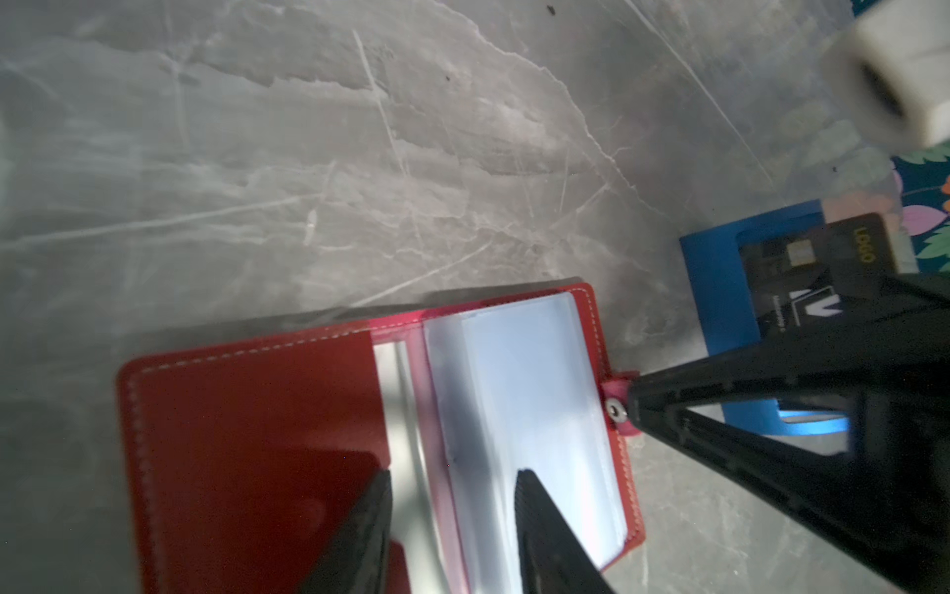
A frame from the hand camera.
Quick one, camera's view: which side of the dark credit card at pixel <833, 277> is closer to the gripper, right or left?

left

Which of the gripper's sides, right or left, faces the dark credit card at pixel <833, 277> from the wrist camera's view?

right

